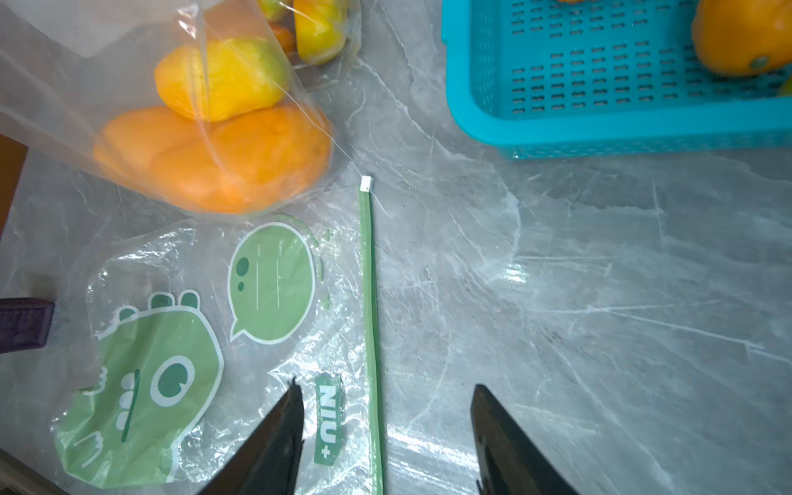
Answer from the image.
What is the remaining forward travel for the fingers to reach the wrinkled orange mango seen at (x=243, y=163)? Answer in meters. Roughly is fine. 0.16 m ahead.
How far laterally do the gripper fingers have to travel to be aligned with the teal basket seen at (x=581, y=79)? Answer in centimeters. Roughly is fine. Just about 16 cm right.
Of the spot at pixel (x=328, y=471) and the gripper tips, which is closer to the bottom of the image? The spot at pixel (x=328, y=471) is nearer the bottom of the image than the gripper tips.
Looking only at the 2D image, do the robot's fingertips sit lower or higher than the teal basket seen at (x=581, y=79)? The robot's fingertips are lower in the 2D image.
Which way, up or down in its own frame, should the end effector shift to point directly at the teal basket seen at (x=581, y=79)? The gripper should go up.
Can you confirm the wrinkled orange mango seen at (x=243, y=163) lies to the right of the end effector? No.
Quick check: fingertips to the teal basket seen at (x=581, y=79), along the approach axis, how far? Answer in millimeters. 201 mm from the fingertips.
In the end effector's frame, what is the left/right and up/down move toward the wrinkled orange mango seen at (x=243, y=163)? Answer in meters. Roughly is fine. Go 0.12 m left and 0.04 m up.
